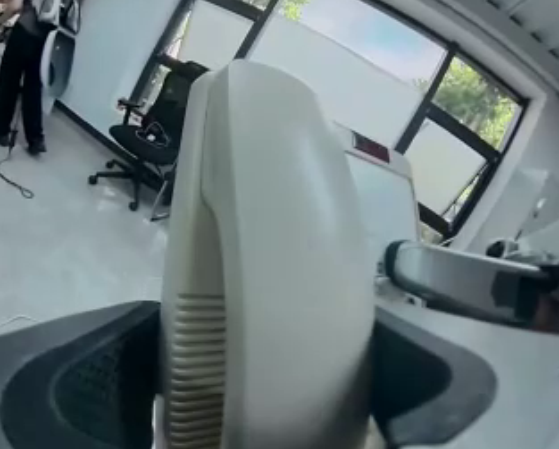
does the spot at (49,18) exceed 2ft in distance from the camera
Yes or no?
Yes

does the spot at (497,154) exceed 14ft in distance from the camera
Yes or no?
No

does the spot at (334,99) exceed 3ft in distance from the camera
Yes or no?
Yes

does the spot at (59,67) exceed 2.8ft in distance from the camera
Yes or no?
Yes

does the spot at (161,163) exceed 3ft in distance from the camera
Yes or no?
Yes

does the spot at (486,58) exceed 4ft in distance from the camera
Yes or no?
Yes

